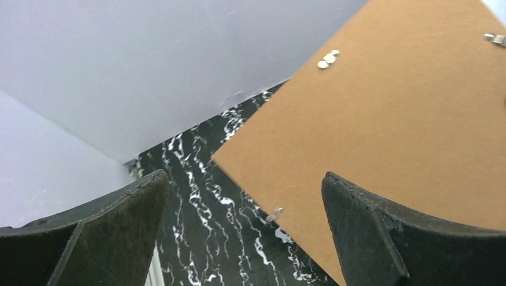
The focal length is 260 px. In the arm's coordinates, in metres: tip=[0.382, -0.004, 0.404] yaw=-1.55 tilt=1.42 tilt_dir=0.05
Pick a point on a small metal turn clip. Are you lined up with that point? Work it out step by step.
Small metal turn clip: at (278, 211)
Where the gripper would land if lowered vertically: (295, 259)
Error right in the picture ≈ -0.001 m
Error up in the picture ≈ 0.029 m
Picture right, in the arm's axes = (cos(yaw), sin(yaw)) = (cos(-1.55), sin(-1.55)) = (0.021, -1.000)
Picture up, in the arm's axes = (-sin(yaw), cos(yaw)) = (1.000, 0.021)
Move = error right * picture right + error up * picture up = -0.001 * (0.021, -1.000) + 0.029 * (1.000, 0.021) = (0.029, 0.002) m
New position = tip + move = (0.382, -0.004) + (0.029, 0.002) = (0.411, -0.002) m
Length of the move = sqrt(0.029^2 + 0.002^2) = 0.029 m
Lined up (within 0.02 m)? 0.029 >= 0.02, so no
